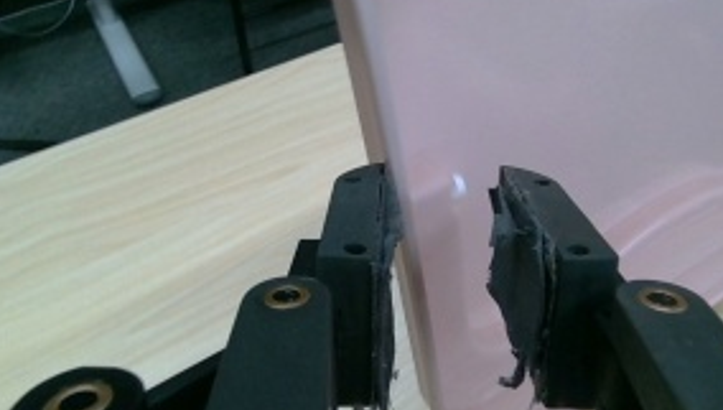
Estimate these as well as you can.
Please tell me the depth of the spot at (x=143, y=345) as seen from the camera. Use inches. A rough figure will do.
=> Around 13 in.
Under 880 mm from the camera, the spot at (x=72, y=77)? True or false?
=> False.
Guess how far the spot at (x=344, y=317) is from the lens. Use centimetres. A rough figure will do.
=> Roughly 8 cm.
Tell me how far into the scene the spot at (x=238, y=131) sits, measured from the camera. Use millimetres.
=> I'd estimate 432 mm.
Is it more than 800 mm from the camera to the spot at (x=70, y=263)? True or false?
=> False.
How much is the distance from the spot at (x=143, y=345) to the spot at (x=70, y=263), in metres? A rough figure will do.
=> Straight line: 0.08 m.
